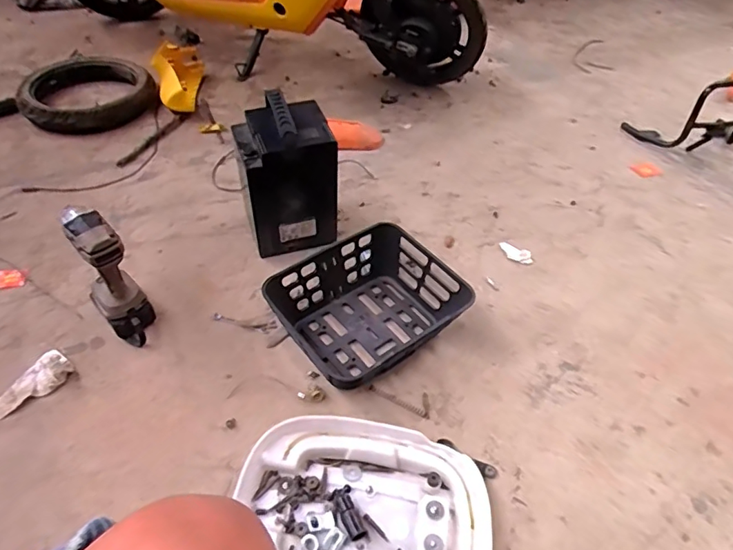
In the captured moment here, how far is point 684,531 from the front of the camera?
30.67 inches

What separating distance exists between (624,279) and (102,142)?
1.35m

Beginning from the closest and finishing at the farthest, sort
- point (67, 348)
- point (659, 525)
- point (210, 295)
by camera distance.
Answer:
point (659, 525), point (67, 348), point (210, 295)

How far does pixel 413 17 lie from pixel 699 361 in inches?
49.15

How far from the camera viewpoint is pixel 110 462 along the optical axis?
77.9 centimetres

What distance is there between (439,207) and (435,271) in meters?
0.34

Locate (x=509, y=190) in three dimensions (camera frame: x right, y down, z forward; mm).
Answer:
(396, -234, 1421)

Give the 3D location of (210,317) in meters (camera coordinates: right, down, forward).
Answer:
(-0.308, 0.085, 0.986)

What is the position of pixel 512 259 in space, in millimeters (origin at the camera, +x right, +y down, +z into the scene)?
(341, -35, 1194)

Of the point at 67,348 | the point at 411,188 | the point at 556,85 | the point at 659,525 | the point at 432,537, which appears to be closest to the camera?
the point at 432,537

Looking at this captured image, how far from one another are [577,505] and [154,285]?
0.87 m

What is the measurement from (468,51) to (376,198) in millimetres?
700

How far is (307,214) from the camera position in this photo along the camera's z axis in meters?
1.10

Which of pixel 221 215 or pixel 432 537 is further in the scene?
pixel 221 215

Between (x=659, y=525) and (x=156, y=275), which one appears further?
(x=156, y=275)

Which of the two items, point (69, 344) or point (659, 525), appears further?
point (69, 344)

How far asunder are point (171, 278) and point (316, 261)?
0.32 meters

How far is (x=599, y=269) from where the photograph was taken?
1.20m

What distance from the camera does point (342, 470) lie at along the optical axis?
2.606 feet

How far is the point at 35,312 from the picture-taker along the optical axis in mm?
938

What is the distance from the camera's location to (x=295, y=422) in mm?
795

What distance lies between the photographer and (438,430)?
34.09 inches

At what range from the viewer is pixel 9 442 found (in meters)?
0.78
